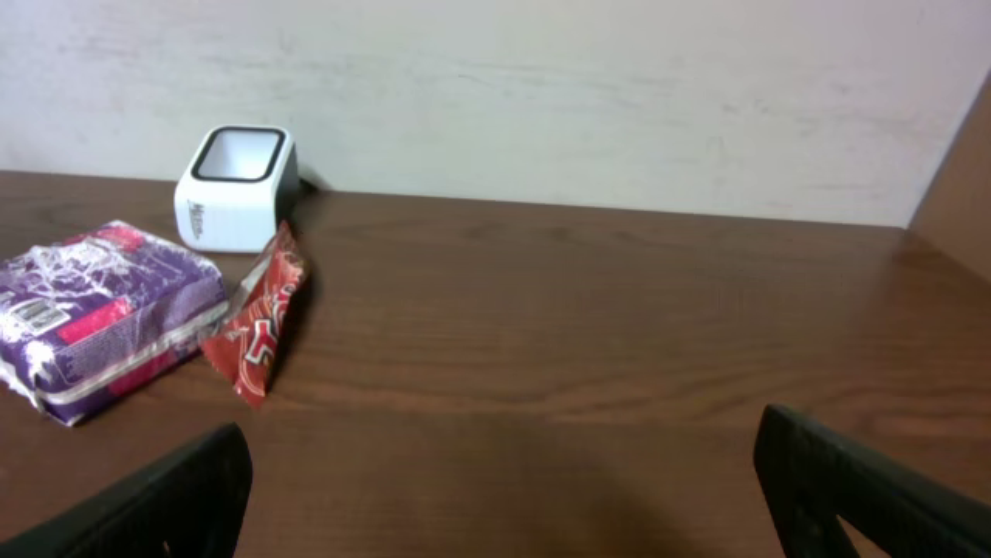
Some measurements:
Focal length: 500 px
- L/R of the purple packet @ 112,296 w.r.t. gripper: Left.
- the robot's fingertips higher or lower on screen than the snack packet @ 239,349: Lower.
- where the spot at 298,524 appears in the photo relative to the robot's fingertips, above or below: Below.
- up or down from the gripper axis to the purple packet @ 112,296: Down.
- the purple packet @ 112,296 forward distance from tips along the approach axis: 7.8in.
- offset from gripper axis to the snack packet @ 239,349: Left by 6.3in, then down by 4.0in.
